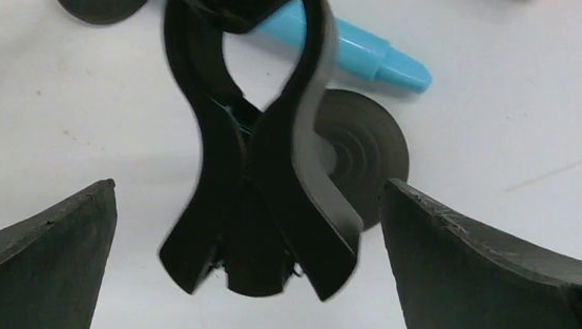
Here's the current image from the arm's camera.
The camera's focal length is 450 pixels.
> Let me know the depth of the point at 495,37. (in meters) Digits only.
0.32
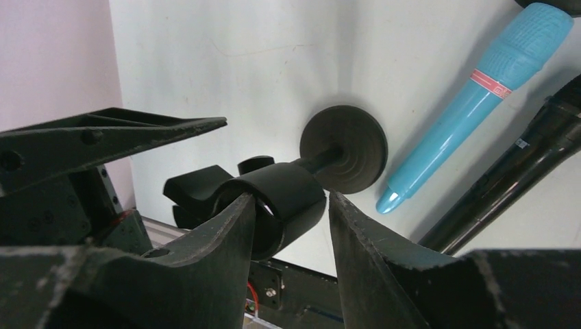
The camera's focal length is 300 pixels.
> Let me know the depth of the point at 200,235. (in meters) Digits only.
0.09
